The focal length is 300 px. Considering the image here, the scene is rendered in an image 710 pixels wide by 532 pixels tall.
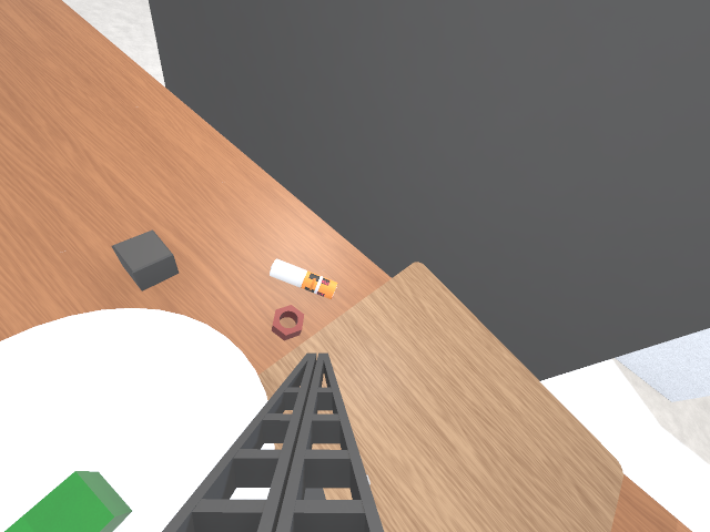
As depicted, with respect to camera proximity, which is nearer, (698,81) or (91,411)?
(91,411)

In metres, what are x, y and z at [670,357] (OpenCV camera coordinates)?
(1.513, 0.439, 1.437)

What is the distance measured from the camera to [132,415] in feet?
0.67

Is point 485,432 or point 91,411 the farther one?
point 485,432

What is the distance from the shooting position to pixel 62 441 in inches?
7.34

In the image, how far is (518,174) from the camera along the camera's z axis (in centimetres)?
49.3

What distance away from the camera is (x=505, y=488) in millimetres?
253

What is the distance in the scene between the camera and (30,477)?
0.17 meters

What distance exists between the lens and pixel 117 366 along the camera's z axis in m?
0.21

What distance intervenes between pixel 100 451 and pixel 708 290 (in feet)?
2.33

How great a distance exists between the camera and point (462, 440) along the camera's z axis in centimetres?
26.4

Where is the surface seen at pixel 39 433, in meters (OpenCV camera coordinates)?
(-0.195, 0.104, 0.185)

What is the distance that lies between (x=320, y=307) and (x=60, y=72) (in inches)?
17.10

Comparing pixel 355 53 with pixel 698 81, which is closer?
pixel 698 81

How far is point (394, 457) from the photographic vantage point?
9.49 inches

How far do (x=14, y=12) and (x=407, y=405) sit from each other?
699 millimetres

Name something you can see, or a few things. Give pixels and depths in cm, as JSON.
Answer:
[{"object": "plate", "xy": [122, 410], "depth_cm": 20.3}, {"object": "battery", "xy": [303, 278], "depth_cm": 28.8}, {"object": "cube", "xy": [75, 508], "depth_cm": 15.1}, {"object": "nut", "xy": [288, 314], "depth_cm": 27.5}]

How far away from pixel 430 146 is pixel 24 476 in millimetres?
613
